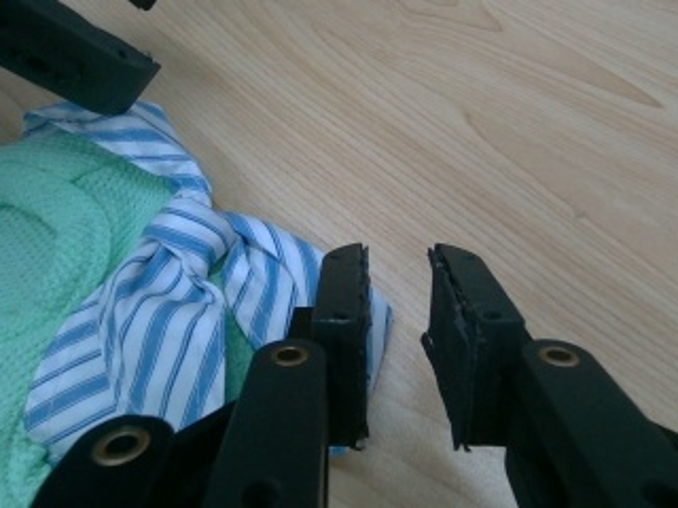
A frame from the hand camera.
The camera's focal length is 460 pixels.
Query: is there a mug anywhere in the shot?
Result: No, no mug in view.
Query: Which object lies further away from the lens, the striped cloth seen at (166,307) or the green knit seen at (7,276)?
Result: The green knit.
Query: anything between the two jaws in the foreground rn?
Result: No, the jaws are open with nothing gripped between them.
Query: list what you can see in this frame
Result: Black gripper parts, a knotted blue-and-white striped cloth, a green textured fabric and a light wood-grain surface.
